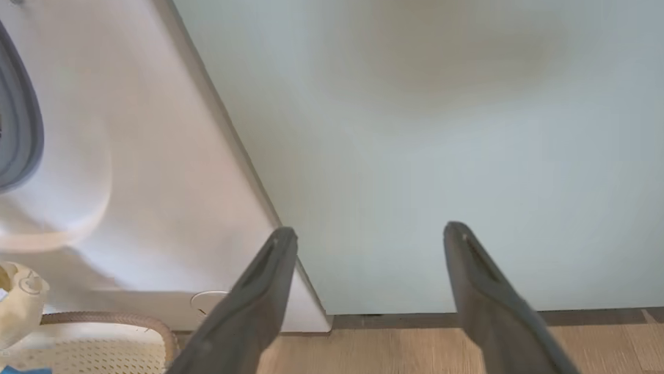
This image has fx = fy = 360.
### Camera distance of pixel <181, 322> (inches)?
20.7 inches

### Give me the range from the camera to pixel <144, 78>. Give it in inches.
9.9 inches

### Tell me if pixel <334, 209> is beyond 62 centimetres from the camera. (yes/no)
No

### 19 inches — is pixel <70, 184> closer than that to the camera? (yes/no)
Yes

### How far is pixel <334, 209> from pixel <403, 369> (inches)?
10.9 inches

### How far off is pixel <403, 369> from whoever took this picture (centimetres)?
45.9 centimetres

